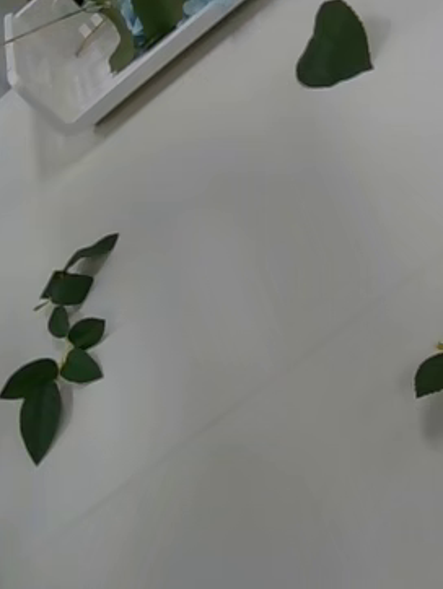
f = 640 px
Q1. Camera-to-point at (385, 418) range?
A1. around 16 in

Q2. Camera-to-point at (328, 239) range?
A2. around 20 in

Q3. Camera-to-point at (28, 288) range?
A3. around 30 in

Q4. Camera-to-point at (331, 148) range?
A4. around 23 in

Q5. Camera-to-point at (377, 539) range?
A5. around 15 in

